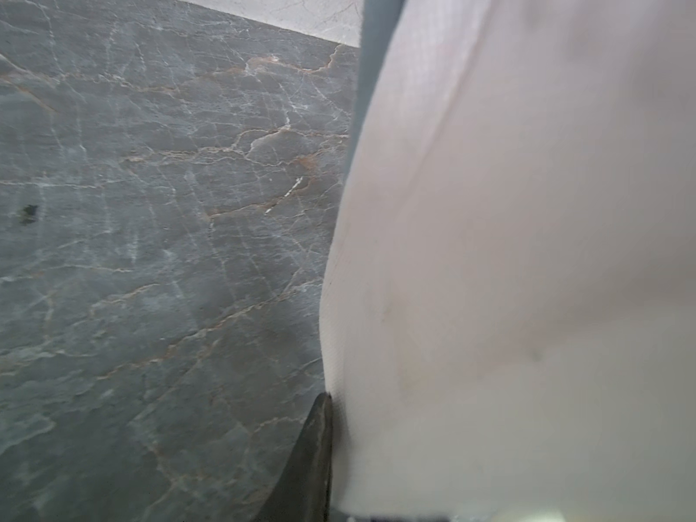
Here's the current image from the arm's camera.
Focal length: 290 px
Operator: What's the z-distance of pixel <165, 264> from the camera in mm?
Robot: 126 mm
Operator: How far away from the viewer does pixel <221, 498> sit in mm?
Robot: 101 mm
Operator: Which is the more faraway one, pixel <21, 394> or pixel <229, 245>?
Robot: Pixel <229, 245>
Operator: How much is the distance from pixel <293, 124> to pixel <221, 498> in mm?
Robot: 182 mm
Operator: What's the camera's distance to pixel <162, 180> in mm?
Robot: 142 mm
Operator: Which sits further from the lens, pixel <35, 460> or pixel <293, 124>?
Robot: Pixel <293, 124>
